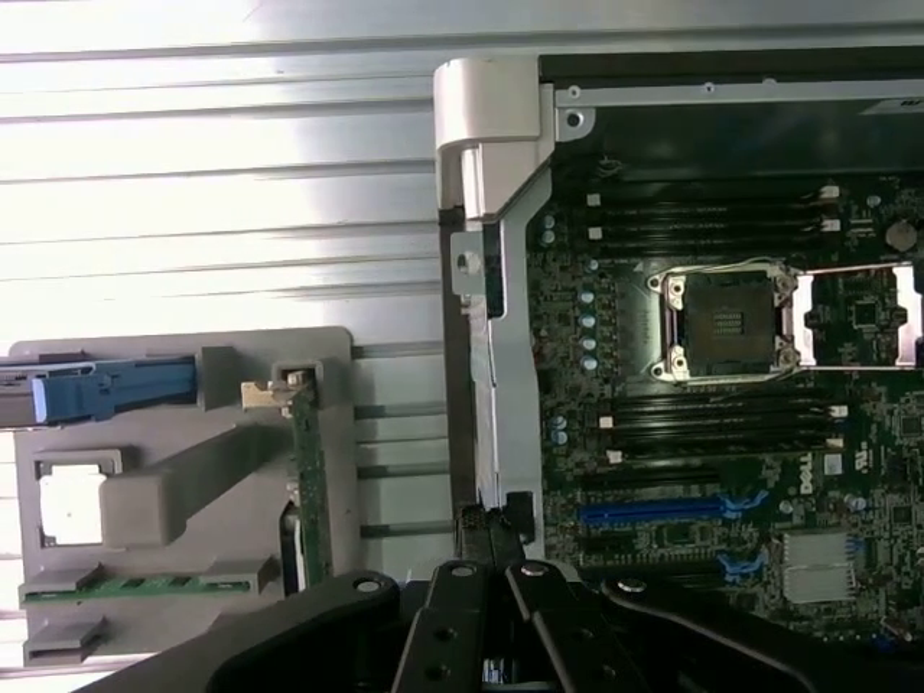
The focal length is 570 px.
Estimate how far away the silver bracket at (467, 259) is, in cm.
21.4
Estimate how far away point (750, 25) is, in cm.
36.5
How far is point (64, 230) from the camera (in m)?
0.367
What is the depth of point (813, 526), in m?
0.367
